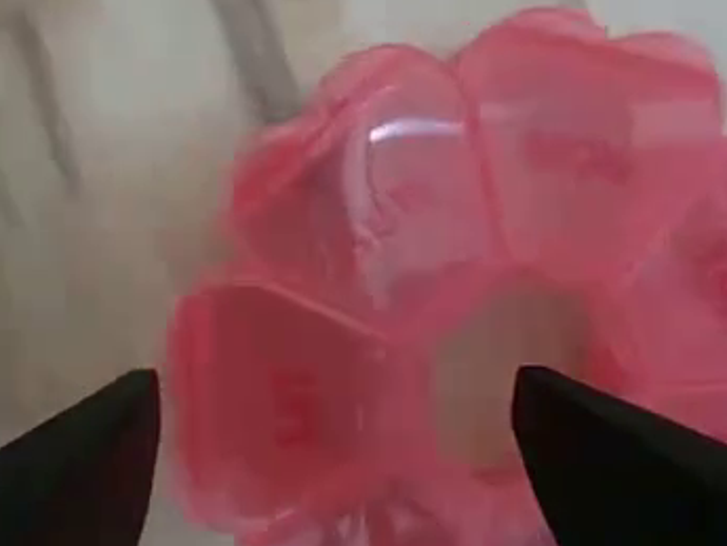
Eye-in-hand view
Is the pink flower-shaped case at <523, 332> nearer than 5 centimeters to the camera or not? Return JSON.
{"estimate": false}
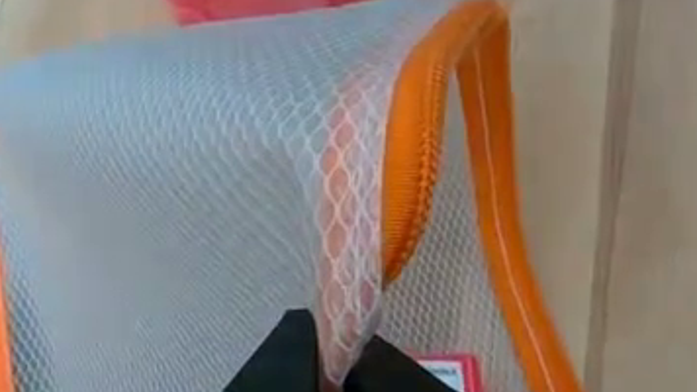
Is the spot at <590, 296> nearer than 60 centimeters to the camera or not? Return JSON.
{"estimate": true}
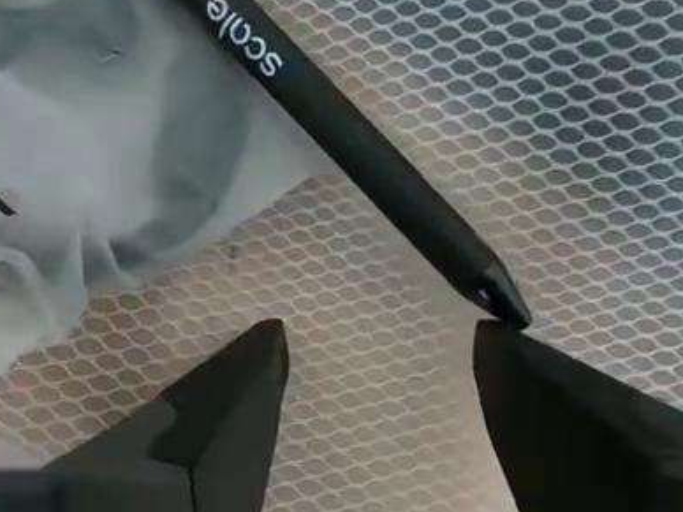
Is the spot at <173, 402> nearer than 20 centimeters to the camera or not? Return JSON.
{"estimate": true}
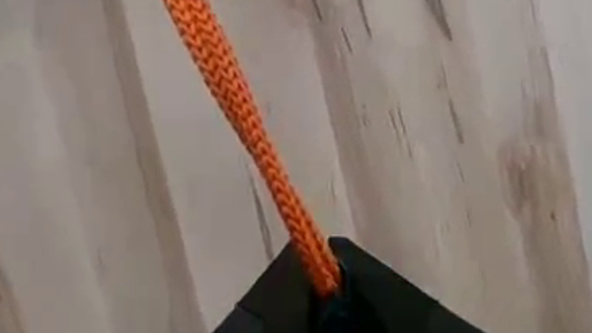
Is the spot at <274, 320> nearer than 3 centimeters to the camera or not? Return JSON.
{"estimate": false}
